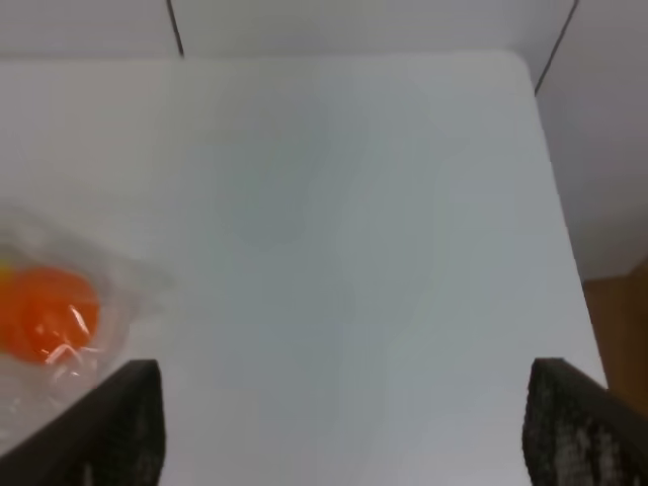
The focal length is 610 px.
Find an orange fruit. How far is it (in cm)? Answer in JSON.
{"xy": [46, 315], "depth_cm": 49.9}
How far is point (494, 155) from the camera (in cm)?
61.4
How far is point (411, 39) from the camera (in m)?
0.648
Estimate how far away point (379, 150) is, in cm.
61.1
